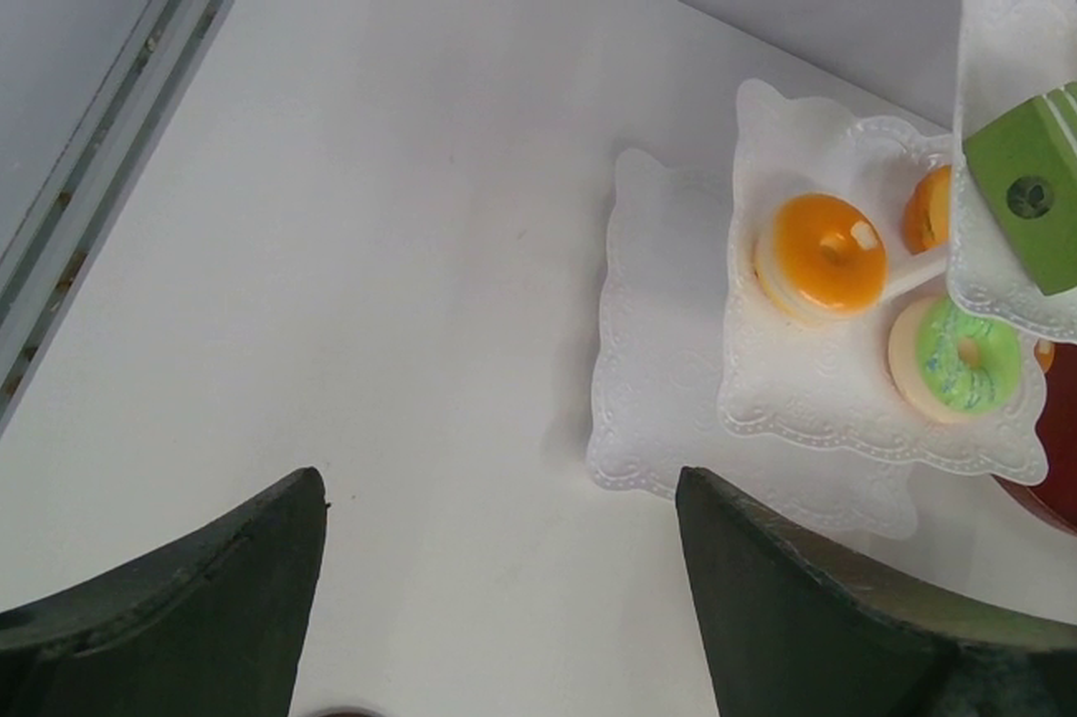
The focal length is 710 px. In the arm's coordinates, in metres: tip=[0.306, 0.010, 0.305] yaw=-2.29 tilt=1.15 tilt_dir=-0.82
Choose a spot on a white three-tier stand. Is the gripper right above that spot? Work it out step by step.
White three-tier stand: at (664, 380)
Going straight down, the gripper lands at: (396, 553)
Offset right in the picture ≈ 0.179 m
Offset up in the picture ≈ 0.116 m
Picture right, in the arm's axes = (cos(yaw), sin(yaw)) = (cos(-2.29), sin(-2.29)) = (-0.659, -0.752)
Picture up, in the arm's axes = (-sin(yaw), cos(yaw)) = (0.752, -0.659)
Move = offset right × picture right + offset up × picture up = 0.179 × (-0.659, -0.752) + 0.116 × (0.752, -0.659) = (-0.031, -0.211) m
New position = tip + move = (0.306, 0.010) + (-0.031, -0.211) = (0.275, -0.201) m
Length of the move = √((-0.031)² + (-0.211)²) = 0.213 m
Lined up (within 0.02 m)? 0.213 ≥ 0.02, so no
